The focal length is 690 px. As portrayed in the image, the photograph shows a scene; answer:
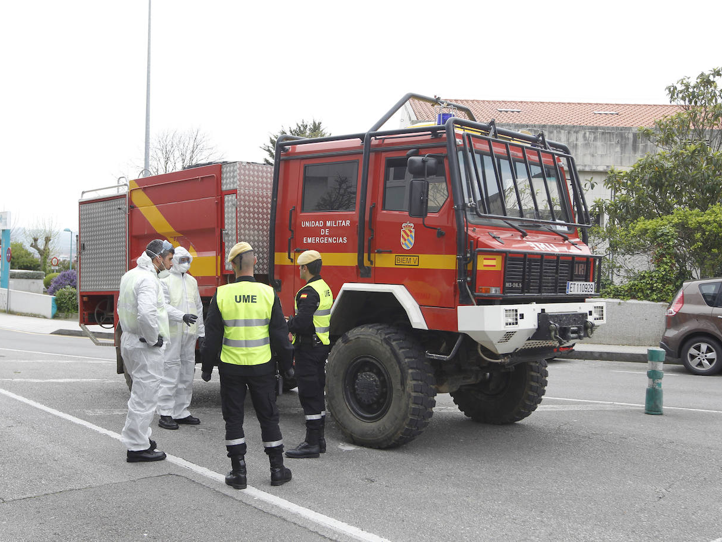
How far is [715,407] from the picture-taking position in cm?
849

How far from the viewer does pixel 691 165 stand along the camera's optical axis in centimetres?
1671

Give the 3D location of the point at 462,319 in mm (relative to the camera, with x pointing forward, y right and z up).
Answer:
(5750, 841, -406)

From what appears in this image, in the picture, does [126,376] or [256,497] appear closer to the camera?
[256,497]

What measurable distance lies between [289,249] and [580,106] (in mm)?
26025

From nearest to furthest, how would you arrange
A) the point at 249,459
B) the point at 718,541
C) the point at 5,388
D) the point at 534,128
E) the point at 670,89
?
the point at 718,541, the point at 249,459, the point at 5,388, the point at 670,89, the point at 534,128

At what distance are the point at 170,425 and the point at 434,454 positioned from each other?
274 centimetres

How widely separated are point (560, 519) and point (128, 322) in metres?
3.78

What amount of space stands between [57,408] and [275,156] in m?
3.85

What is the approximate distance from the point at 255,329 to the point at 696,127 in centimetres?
1648

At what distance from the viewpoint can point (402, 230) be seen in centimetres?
623

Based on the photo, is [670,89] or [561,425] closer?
[561,425]

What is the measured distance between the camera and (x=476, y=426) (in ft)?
23.9

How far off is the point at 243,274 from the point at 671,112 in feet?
89.8

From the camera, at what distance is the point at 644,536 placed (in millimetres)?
4188

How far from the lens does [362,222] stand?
6500mm

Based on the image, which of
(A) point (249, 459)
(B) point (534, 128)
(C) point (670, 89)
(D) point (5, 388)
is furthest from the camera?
(B) point (534, 128)

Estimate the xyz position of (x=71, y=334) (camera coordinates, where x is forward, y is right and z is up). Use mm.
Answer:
(20965, -8775, -1911)

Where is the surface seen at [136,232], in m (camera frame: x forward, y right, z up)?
(9.15, -2.97, 0.51)

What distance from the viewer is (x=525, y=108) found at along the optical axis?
1132 inches

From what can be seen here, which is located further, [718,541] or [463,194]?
[463,194]

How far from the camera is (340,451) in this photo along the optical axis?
618 centimetres

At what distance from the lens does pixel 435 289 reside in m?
5.97
